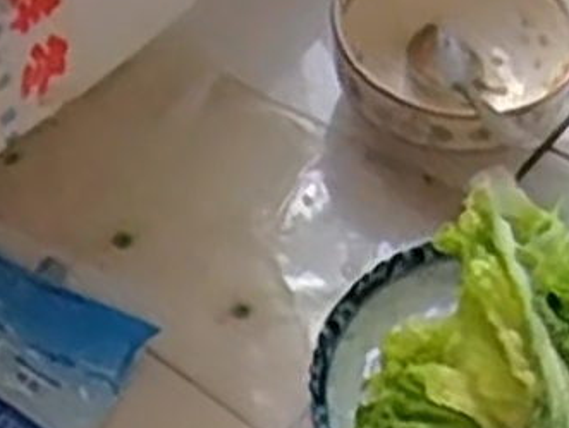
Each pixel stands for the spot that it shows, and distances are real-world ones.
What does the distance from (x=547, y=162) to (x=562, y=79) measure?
4.3cm

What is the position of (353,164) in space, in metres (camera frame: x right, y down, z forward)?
(0.032, -0.023, 0.630)

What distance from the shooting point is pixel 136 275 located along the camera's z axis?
581 millimetres

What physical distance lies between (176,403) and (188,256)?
72mm

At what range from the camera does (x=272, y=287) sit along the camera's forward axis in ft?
1.904

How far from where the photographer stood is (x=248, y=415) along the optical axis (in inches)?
21.39

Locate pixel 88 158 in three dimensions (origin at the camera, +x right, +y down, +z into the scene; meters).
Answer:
(-0.089, -0.025, 0.612)

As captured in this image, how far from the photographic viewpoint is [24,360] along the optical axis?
0.538 metres

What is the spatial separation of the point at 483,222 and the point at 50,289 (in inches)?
7.26

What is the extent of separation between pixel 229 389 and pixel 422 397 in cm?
9.6

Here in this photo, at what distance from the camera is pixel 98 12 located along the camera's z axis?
445mm

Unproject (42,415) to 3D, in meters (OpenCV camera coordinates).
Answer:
(-0.096, 0.079, 0.523)

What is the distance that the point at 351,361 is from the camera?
54.1 centimetres

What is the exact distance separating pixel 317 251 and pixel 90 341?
11.6 cm

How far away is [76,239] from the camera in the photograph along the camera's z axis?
1.927ft

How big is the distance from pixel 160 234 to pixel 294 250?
6.0 centimetres

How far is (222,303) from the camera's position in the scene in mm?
576

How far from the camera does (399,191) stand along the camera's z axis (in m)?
0.627

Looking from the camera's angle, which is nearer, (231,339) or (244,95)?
(231,339)
